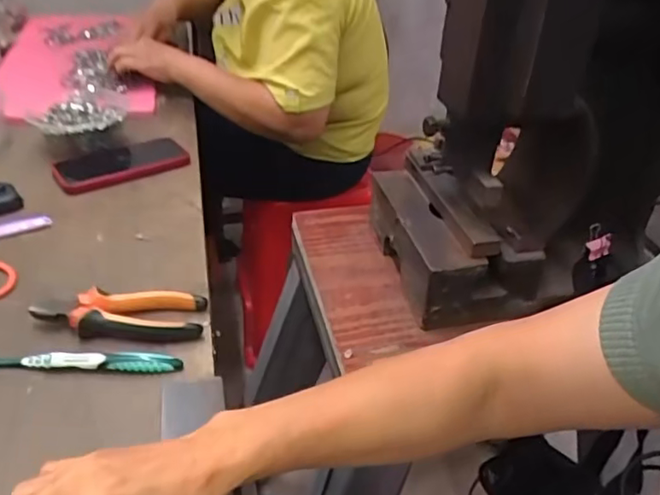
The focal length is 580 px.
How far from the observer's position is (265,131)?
3.362ft

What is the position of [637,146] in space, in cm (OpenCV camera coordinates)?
(33.5, -11.0, 62.0)

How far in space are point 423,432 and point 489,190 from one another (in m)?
0.267

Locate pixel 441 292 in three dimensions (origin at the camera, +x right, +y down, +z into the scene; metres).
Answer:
(0.113, 0.045, 0.579)

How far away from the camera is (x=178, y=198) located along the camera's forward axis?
2.416ft

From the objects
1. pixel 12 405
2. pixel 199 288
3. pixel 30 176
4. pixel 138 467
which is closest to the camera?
pixel 138 467

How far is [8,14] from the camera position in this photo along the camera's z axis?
1235 mm

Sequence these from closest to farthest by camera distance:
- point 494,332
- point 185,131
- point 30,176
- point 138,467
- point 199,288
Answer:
point 138,467 < point 494,332 < point 199,288 < point 30,176 < point 185,131

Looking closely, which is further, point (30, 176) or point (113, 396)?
point (30, 176)

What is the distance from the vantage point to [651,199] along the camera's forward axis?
2.051ft

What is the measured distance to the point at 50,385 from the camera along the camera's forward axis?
49.0cm

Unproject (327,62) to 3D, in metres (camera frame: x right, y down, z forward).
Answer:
(-0.004, -0.315, 0.989)

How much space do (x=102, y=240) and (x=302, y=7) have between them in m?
0.535

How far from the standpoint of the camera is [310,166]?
1.206m

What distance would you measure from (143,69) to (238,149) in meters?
0.215

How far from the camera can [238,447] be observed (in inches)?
14.26

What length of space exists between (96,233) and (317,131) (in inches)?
19.49

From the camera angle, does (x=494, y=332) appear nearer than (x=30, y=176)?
Yes

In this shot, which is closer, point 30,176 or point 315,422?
point 315,422

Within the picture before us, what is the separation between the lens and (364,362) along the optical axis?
0.570m

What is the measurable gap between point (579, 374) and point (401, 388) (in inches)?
4.55

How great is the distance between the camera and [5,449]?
44.9 centimetres

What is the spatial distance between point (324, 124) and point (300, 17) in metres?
0.185
